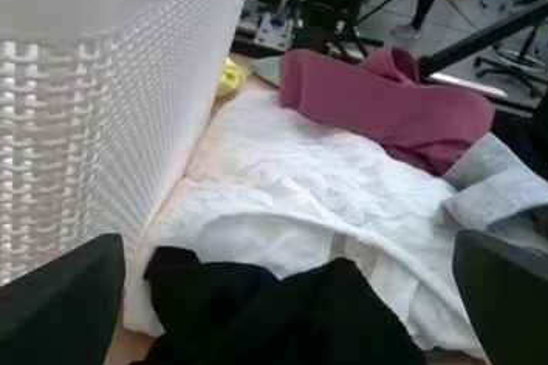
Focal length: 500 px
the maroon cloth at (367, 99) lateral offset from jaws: Right by 103 mm
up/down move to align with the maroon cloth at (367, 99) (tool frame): Down by 45 mm
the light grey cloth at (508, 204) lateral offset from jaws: Right by 132 mm
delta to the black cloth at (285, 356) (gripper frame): Right by 11 mm, then down by 109 mm, then forward by 91 mm
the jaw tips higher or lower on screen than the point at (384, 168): Lower
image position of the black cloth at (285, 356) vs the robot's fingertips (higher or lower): Lower
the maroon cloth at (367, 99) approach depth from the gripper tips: 341 mm
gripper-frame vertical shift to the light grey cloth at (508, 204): Down by 56 mm
